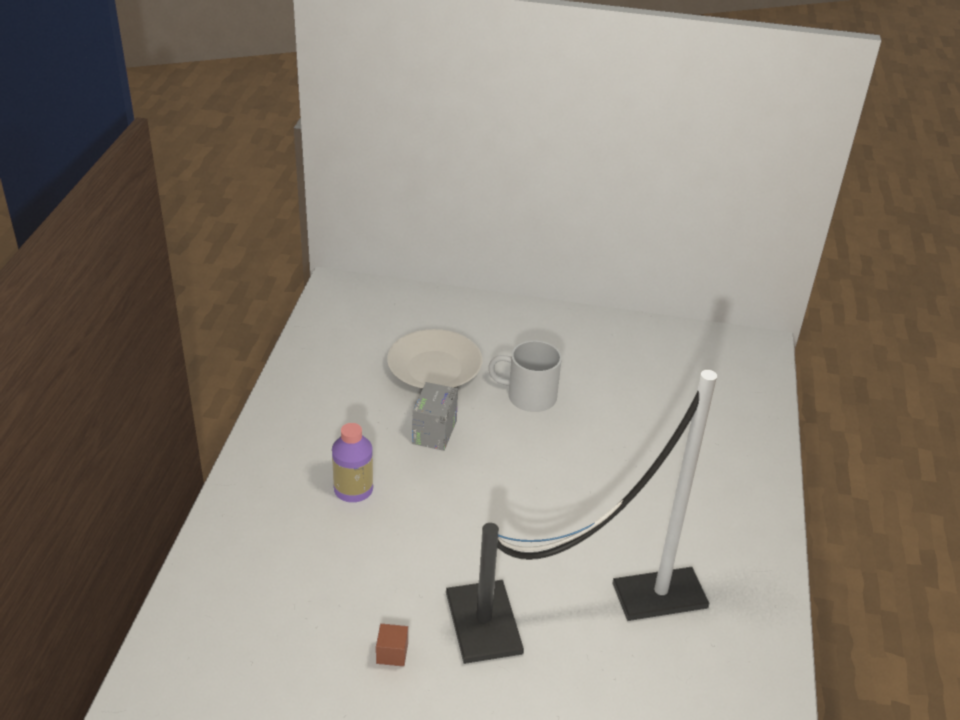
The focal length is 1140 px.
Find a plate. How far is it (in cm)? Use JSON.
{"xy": [434, 358], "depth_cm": 194.7}
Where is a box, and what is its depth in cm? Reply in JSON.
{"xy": [434, 416], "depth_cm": 173.7}
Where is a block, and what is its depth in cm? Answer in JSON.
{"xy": [392, 644], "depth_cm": 144.8}
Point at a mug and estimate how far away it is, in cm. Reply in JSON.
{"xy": [530, 383], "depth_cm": 182.1}
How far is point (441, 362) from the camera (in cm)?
194.0
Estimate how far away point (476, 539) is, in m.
1.640
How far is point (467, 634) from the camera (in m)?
1.492
